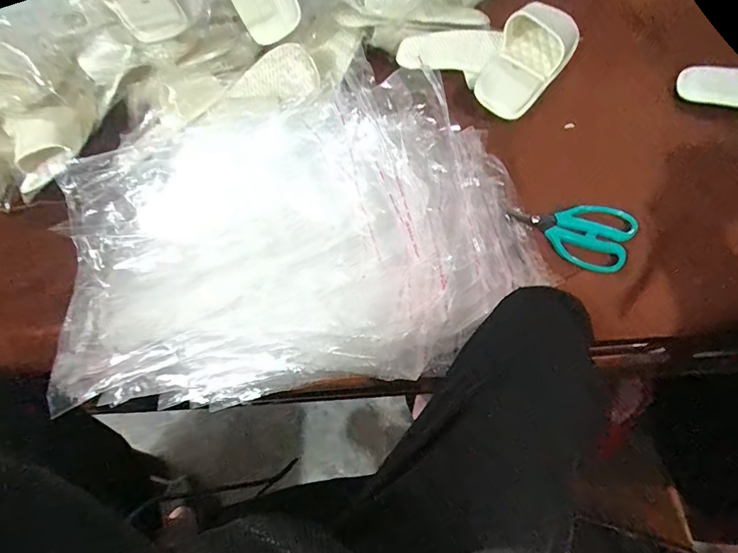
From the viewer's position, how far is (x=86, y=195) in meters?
0.56

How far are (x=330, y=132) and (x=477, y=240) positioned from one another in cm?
23.5

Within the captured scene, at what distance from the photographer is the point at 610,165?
57.0cm

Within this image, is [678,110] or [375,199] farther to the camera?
[678,110]

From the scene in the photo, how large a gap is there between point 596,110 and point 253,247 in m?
0.50

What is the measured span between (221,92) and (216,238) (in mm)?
267

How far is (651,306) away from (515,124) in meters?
0.31

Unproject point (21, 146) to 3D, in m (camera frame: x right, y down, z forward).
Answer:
(-0.624, -0.233, 0.803)

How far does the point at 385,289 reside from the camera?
1.465ft

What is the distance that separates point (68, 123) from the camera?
0.77 meters

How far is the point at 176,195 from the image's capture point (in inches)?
23.76

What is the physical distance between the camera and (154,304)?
20.05 inches

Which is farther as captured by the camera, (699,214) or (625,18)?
(625,18)

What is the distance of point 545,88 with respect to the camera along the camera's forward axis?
24.14 inches

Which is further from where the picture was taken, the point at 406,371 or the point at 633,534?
the point at 633,534

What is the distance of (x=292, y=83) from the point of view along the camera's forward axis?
0.68 m

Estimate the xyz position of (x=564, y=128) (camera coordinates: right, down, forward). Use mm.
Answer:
(269, -204, 585)

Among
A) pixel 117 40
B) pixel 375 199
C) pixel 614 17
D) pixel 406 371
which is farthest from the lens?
pixel 614 17

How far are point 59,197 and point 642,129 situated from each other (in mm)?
866

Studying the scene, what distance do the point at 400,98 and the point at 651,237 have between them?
0.33 meters

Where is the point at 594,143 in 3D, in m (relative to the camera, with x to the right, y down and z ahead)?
(0.307, -0.181, 0.577)

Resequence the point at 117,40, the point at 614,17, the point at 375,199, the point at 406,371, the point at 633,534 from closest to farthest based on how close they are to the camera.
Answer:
the point at 406,371 → the point at 375,199 → the point at 633,534 → the point at 117,40 → the point at 614,17

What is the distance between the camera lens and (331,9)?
2.319ft
